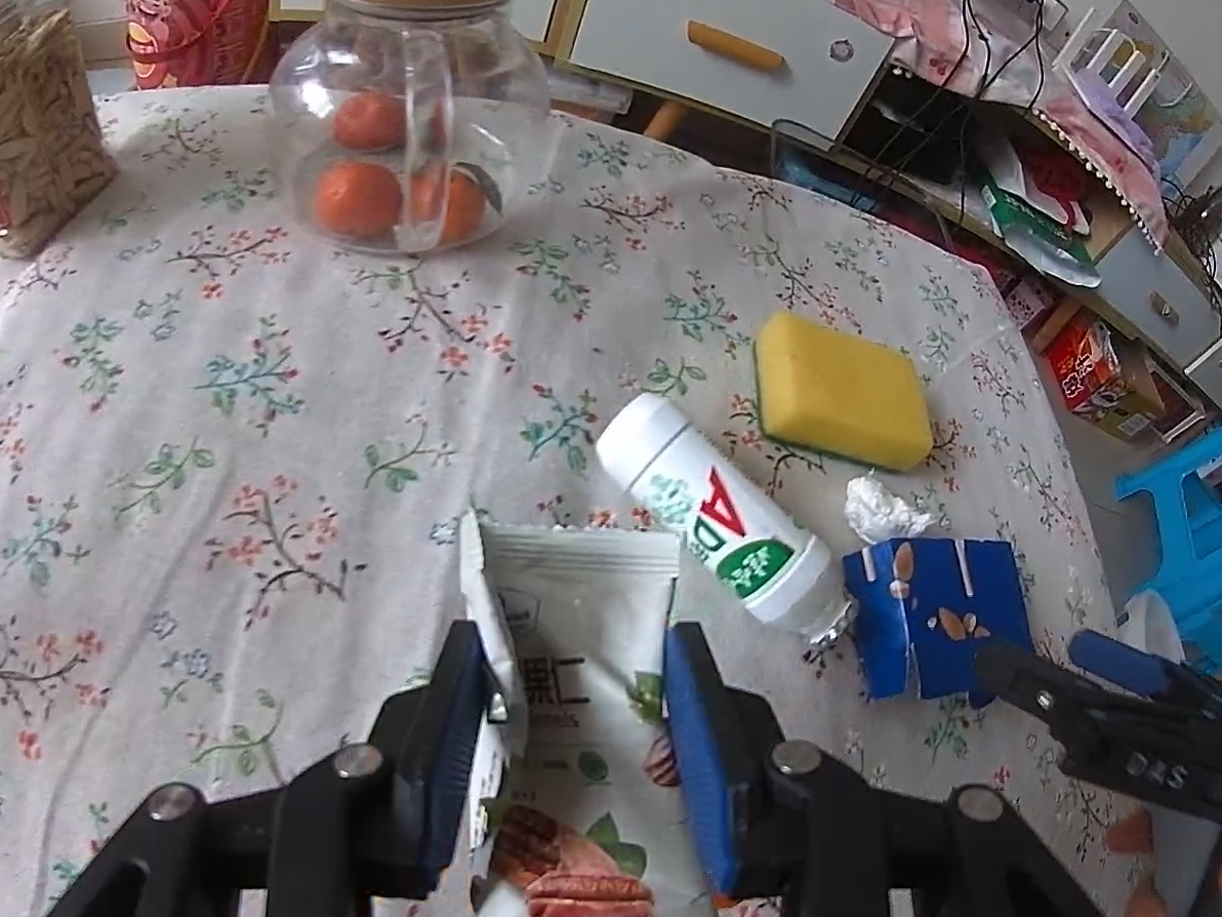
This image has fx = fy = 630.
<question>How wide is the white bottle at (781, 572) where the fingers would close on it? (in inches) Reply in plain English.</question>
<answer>The estimated width of the white bottle at (781, 572) is 1.3 inches.</answer>
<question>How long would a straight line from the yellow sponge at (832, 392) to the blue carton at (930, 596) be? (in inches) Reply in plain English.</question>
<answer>The actual distance between the yellow sponge at (832, 392) and the blue carton at (930, 596) is close to 3.9 inches.</answer>
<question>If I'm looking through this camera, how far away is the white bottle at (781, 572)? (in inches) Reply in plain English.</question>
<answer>The white bottle at (781, 572) has a depth from the camera of 8.3 inches.</answer>
